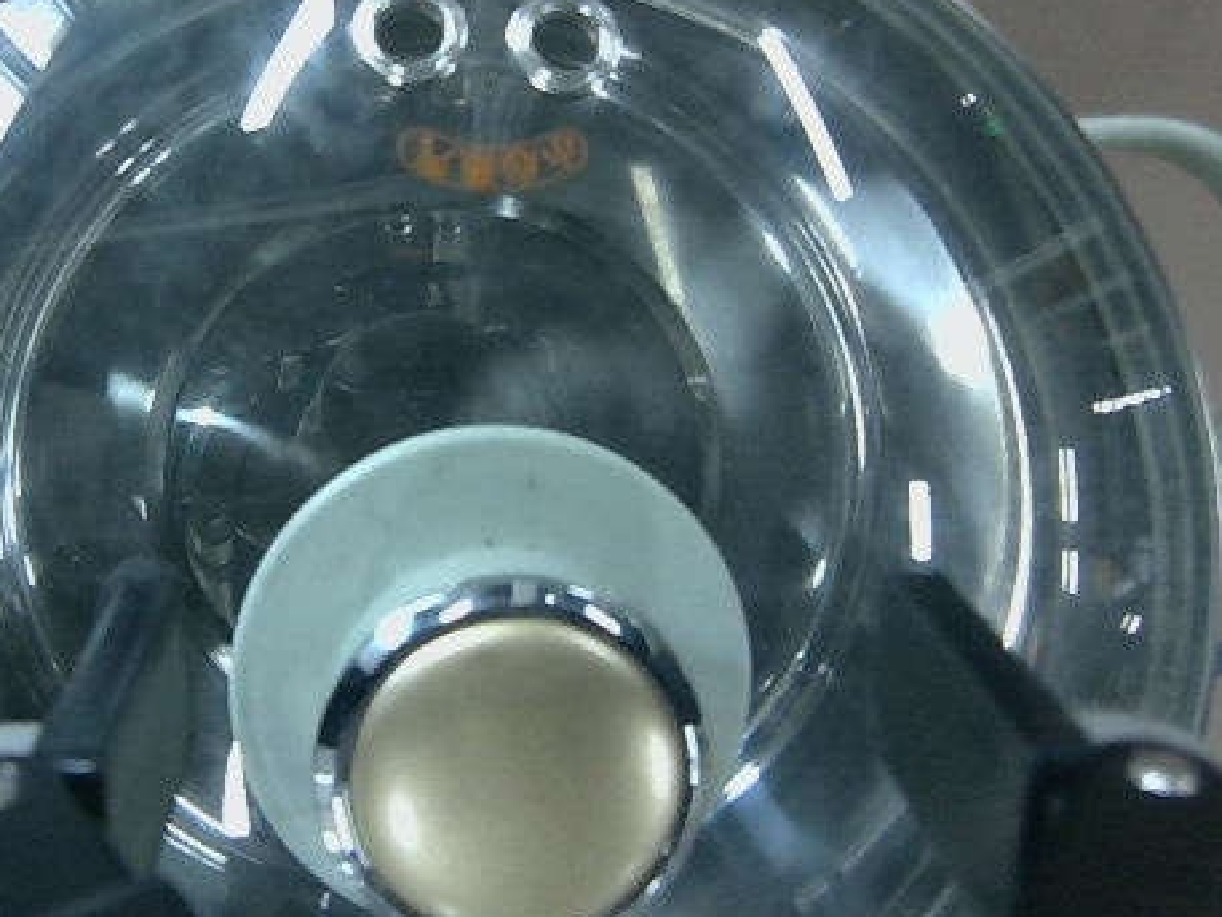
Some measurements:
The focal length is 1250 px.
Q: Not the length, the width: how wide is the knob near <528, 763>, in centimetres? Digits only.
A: 3.7
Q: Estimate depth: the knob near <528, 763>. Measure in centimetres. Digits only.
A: 13.6
